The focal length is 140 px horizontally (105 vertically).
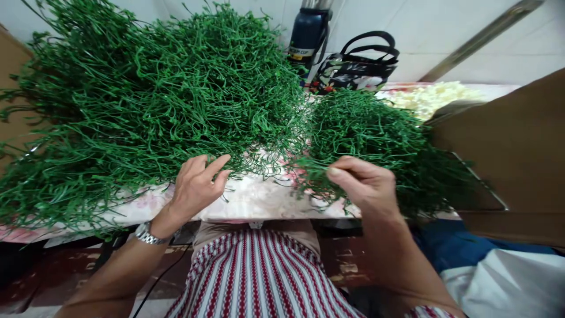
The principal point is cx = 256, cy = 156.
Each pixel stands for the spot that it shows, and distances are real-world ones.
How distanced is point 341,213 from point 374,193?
16.3cm

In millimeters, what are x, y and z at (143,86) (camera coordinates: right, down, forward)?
(-232, -191, 287)

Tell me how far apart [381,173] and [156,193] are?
0.401 metres

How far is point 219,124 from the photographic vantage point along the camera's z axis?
33.6 cm

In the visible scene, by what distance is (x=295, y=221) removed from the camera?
43.7cm

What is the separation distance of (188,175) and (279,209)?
0.658ft

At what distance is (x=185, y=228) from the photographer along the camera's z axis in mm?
927

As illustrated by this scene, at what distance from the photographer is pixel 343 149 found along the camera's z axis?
0.291m

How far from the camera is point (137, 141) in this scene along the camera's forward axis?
302mm

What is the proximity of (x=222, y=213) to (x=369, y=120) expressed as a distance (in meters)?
0.383

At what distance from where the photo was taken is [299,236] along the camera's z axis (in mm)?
410

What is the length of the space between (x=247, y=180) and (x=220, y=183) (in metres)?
0.102

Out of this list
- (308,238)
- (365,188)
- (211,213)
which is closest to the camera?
(365,188)

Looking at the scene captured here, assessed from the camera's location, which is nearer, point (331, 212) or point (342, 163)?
point (342, 163)

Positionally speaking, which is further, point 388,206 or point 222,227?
point 222,227

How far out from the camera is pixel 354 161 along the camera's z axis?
17.8 cm

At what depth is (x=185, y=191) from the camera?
0.678 ft

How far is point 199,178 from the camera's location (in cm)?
20.6

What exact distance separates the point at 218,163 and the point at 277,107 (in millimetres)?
219

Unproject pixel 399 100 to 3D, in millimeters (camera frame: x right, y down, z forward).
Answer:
(499, -260, 485)

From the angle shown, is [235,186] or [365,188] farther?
[235,186]

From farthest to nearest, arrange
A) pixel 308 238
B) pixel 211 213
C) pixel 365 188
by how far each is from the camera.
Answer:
pixel 308 238, pixel 211 213, pixel 365 188

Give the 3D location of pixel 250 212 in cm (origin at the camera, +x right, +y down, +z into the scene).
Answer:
(-1.2, 15.2, 28.4)
